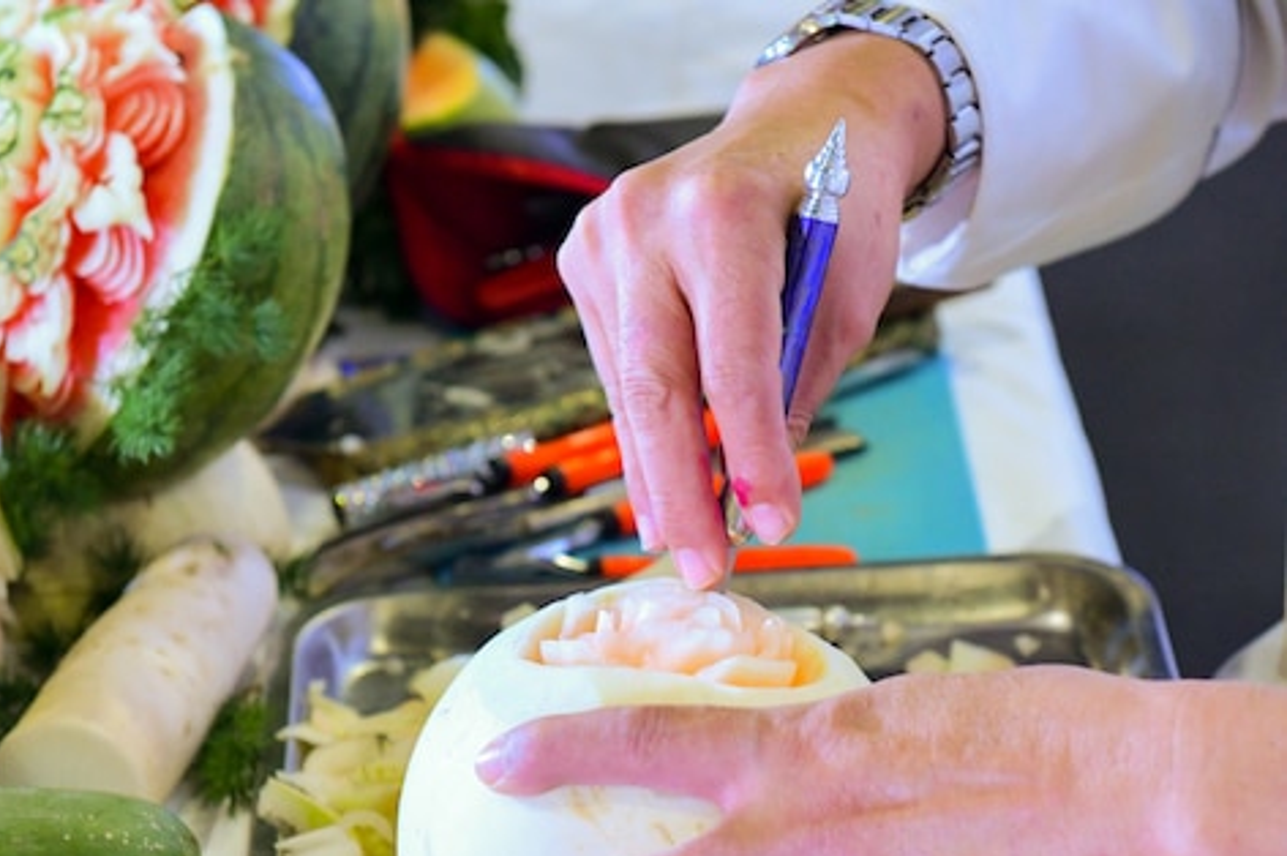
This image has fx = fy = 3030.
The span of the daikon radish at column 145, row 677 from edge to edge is 0.06 m.
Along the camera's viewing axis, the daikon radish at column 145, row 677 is 1.22 m out.
